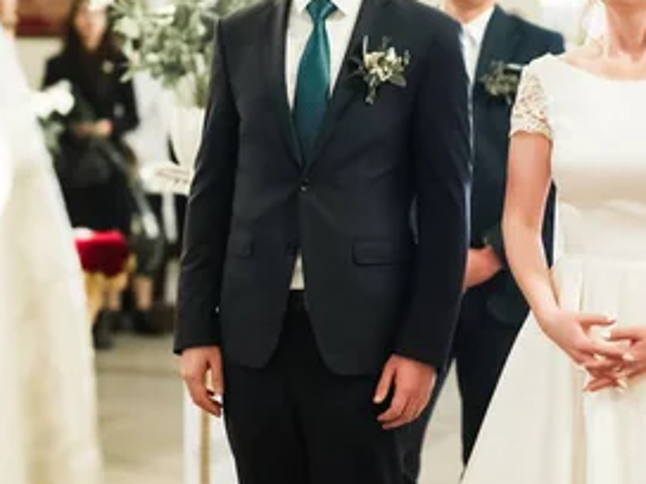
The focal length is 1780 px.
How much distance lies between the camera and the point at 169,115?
4.88 metres

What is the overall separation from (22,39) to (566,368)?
8553 mm

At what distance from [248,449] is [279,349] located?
19cm

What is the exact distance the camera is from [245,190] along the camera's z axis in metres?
3.17

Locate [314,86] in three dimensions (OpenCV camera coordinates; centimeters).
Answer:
(-1, -27, 314)

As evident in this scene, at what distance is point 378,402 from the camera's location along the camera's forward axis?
3.09 m

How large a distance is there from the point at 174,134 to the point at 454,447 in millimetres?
2763

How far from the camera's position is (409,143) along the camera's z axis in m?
3.14

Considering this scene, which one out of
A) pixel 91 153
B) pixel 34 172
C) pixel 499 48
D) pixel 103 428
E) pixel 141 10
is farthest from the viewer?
pixel 91 153

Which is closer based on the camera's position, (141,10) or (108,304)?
(141,10)

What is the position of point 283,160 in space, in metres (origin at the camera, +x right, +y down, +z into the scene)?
(-0.07, -0.14, 3.11)

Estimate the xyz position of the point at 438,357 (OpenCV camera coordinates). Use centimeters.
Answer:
(20, 20, 307)

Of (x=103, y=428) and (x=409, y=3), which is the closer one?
(x=409, y=3)

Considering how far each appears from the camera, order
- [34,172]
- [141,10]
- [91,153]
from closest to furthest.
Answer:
[34,172]
[141,10]
[91,153]

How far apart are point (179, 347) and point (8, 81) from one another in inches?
63.5

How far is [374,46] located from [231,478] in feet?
9.00

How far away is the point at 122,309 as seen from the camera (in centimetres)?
1007

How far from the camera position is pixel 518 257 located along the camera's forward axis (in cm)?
333

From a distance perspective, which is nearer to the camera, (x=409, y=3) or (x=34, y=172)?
(x=34, y=172)

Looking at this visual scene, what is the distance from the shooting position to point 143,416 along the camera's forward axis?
760 centimetres

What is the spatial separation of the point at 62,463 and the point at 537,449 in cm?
163

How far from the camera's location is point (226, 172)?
325 centimetres

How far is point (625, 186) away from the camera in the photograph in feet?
10.5
